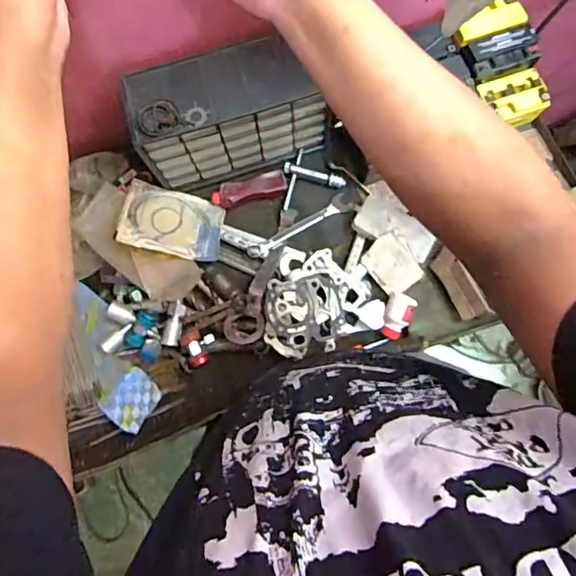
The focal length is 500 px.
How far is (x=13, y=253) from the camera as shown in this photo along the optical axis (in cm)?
31.0

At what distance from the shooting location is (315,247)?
839mm

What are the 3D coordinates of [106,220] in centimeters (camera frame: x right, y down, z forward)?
(-28.9, -11.2, 76.7)

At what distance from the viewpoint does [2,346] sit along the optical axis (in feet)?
1.04

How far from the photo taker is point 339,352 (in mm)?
778

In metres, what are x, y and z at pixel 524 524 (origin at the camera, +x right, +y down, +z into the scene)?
(0.109, 0.104, 0.263)

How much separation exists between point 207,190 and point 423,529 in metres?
0.67

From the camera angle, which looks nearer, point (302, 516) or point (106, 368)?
point (302, 516)

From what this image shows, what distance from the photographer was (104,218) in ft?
2.52

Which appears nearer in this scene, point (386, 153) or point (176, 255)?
point (386, 153)

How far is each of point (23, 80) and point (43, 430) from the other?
0.737 ft

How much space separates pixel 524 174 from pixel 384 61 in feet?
0.41

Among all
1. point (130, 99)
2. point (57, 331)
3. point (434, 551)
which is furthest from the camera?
point (130, 99)

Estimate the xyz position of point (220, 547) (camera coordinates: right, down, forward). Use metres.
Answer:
(-0.038, 0.134, 0.301)

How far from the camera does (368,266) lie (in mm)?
812

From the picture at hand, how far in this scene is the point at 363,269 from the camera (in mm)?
812

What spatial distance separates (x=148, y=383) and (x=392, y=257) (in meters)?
0.42

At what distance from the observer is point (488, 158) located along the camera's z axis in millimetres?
335

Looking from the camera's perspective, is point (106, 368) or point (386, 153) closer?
point (386, 153)

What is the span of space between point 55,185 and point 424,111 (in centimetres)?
25.9

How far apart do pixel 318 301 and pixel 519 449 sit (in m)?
0.48

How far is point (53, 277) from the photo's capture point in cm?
33.6

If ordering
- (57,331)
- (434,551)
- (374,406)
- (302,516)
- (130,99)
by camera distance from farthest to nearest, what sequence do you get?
(130,99) → (374,406) → (57,331) → (302,516) → (434,551)
